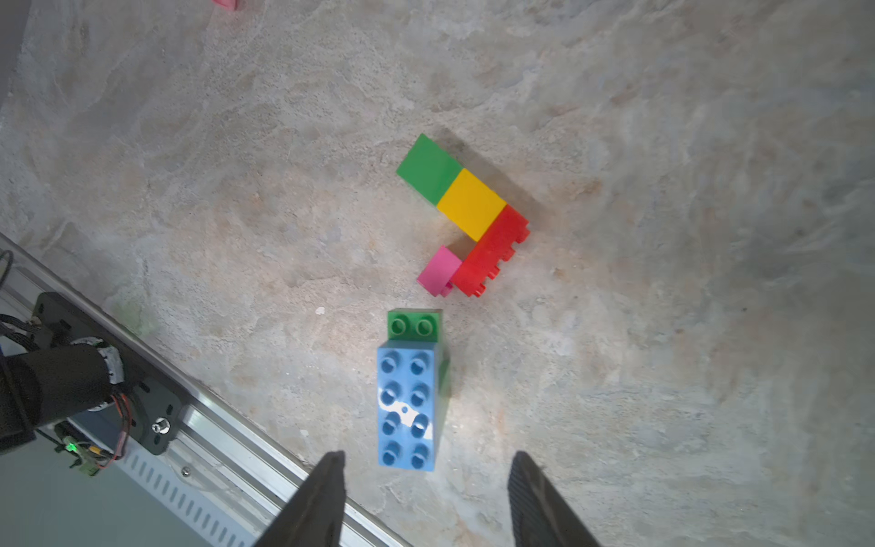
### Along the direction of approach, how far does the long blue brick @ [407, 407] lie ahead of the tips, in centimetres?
about 5.8 cm

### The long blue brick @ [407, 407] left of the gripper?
yes

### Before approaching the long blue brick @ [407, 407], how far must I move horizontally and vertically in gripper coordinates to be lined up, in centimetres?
left: 1.1 cm, then down: 4.0 cm

